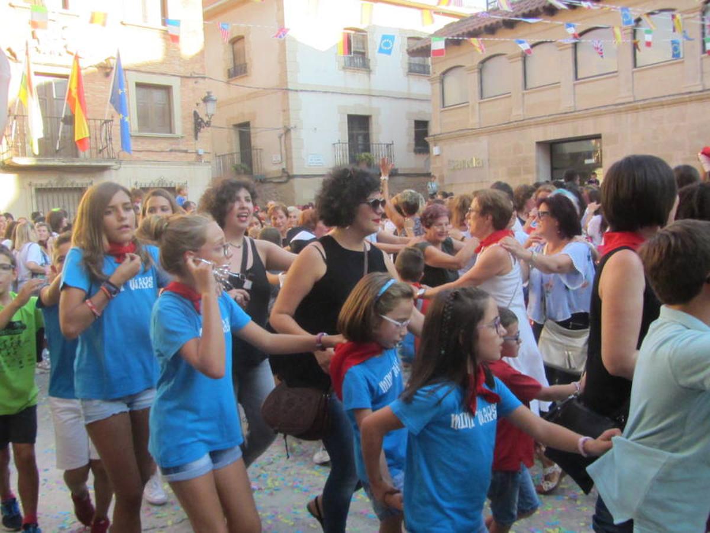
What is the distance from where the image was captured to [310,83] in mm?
24094

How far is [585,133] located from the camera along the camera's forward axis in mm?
17906

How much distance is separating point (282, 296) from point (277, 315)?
92 millimetres

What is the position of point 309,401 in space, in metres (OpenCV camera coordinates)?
(-0.21, 0.62, 3.09)

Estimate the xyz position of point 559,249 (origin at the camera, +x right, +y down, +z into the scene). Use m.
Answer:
(1.35, -0.11, 4.43)

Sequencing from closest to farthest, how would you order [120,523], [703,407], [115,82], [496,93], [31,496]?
[703,407] < [120,523] < [31,496] < [115,82] < [496,93]

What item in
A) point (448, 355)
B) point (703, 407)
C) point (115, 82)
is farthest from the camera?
point (115, 82)

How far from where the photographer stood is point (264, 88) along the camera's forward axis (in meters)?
24.5

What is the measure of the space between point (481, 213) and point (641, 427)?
241cm

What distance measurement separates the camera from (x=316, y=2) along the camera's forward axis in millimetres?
22734

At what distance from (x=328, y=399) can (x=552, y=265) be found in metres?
1.84

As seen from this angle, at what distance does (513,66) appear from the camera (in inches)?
756

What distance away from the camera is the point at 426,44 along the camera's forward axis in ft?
68.9

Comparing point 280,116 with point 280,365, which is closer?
point 280,365

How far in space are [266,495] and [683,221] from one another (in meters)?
3.23

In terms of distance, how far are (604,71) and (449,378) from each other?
17.1 metres

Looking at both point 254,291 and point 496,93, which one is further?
point 496,93

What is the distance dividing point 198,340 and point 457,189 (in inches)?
788

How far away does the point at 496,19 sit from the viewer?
1839 cm

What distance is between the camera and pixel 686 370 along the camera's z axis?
1.84 meters

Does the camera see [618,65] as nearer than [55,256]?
No

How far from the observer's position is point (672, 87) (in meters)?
16.0

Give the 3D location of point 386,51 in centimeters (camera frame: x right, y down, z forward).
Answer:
(62, -426, 1326)
